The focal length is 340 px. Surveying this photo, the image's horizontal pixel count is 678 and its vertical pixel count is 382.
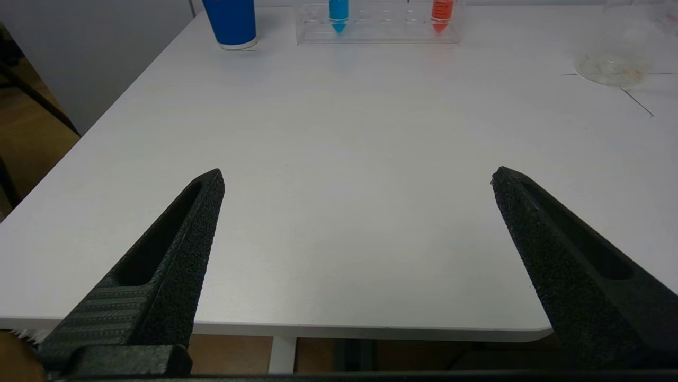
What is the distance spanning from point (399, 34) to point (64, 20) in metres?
0.704

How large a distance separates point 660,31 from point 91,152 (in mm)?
657

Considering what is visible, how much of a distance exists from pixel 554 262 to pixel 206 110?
0.381 m

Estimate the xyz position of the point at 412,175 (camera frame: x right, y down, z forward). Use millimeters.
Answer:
(69, -12, 305)

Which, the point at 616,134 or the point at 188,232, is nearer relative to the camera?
the point at 188,232

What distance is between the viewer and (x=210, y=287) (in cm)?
23.4

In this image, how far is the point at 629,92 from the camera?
393mm

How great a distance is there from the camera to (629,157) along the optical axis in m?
0.314

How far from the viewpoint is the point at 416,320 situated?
0.214 m

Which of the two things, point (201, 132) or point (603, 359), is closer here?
point (603, 359)

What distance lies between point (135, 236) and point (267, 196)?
4.18 inches

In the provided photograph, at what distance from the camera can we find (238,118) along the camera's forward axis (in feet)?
1.232

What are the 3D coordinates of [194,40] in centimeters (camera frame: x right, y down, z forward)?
(-22.4, -23.5, 53.9)

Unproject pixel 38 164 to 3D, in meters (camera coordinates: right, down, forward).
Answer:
(-1.318, -0.108, 1.503)

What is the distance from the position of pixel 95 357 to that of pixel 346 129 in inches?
12.39

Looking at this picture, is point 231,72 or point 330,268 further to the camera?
point 231,72

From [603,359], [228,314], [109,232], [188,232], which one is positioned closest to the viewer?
[603,359]

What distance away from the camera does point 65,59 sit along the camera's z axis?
78.4cm

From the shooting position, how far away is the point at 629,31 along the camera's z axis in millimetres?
420

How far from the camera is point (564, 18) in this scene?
56.7cm

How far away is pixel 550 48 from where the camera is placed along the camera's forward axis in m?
0.485

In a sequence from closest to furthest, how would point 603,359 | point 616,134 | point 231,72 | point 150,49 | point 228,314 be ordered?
point 603,359
point 228,314
point 616,134
point 231,72
point 150,49

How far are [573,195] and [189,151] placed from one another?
35.0 cm
